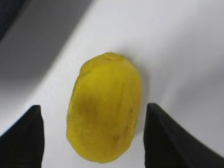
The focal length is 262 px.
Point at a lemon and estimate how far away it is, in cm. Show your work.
Location: (104, 106)
Edges: (93, 162), (116, 53)
Span in pixels = √((116 − 93)² + (162 − 53)²) = 111 px
Physical span ≈ 6.8 cm
Depth = focal length × physical span / span in pixels = 262 × 6.8 / 111 = 16.1 cm
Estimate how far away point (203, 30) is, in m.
0.18
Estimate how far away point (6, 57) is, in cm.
21.6
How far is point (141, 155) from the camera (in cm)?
19.2
